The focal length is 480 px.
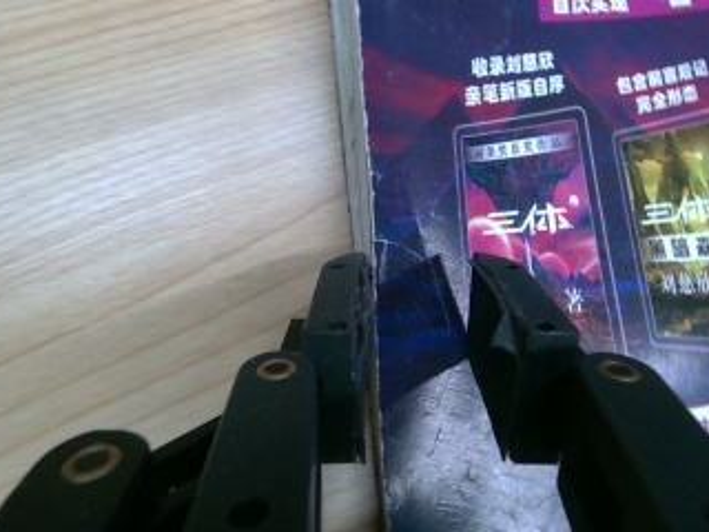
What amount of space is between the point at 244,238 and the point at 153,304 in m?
0.024

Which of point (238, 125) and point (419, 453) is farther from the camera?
point (238, 125)

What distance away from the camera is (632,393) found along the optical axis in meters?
0.063

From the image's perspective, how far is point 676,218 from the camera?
0.376 ft

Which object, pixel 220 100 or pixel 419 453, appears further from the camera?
pixel 220 100

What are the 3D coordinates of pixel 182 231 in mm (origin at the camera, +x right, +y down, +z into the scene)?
(-39, -8, 110)

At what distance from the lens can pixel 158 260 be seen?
0.108m

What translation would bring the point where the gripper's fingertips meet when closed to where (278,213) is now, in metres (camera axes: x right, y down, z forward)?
(-0.032, -0.020, 0.001)

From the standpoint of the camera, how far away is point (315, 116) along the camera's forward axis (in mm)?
119

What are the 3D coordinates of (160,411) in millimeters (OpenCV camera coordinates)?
(-41, 31, 104)

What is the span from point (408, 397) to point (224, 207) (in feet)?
0.195

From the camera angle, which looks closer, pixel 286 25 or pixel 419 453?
pixel 419 453

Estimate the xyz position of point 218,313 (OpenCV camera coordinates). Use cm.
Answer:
(-3.0, 1.1, 10.9)

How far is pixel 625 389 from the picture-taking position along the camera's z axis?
6.4cm

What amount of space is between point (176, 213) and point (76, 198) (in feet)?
0.068

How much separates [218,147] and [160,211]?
0.020m

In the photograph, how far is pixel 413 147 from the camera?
106 mm

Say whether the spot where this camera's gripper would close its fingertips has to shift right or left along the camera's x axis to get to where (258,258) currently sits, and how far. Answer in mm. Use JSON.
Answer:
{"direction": "left", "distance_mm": 36}

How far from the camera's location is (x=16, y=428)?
9.8 cm

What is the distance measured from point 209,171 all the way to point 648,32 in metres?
0.120

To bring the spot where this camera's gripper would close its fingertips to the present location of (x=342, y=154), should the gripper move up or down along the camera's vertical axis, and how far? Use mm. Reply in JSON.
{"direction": "up", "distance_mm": 33}

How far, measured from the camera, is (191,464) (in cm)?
6.6

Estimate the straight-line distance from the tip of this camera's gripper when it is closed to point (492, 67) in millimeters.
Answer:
58

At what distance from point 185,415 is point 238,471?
0.058 metres

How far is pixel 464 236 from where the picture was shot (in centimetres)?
10.4
